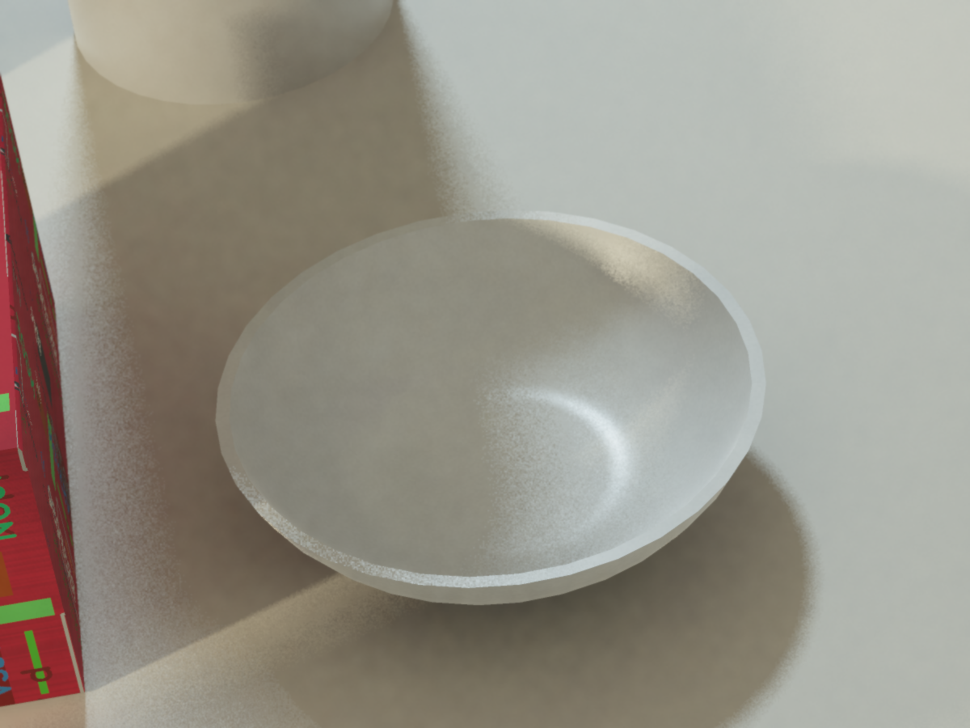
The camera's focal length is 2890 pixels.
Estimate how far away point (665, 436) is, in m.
0.642
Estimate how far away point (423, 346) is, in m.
0.667
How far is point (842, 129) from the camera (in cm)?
73.0
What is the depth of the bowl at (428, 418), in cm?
62.2
